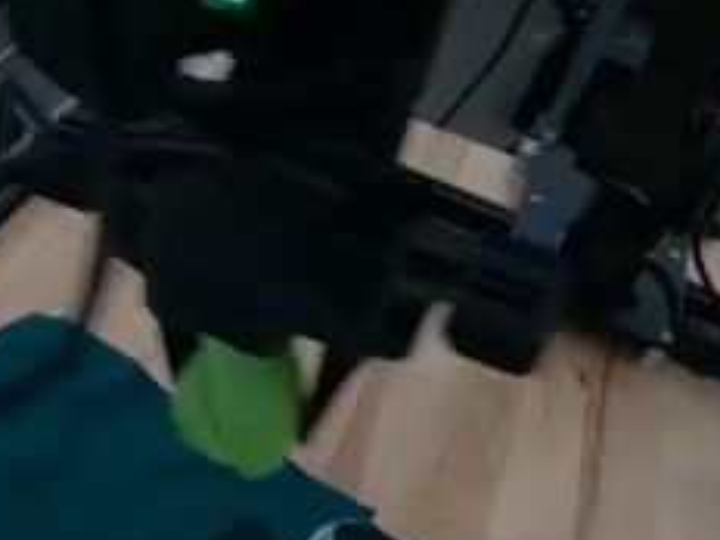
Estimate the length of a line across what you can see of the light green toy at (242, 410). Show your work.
Real size ≈ 4.7 cm
Endpoints: (172, 400), (298, 418)
Size in pixels = √((298 - 172)² + (418 - 400)²) = 127 px
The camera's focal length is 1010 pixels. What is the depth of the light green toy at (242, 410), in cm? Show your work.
Depth = focal length × real size / size in pixels = 1010 × 4.7 / 127 = 37.4 cm
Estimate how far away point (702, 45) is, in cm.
51.3
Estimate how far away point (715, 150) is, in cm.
58.1
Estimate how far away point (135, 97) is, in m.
0.238
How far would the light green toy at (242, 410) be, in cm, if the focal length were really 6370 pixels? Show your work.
Depth = focal length × real size / size in pixels = 6370 × 4.7 / 127 = 235.7 cm
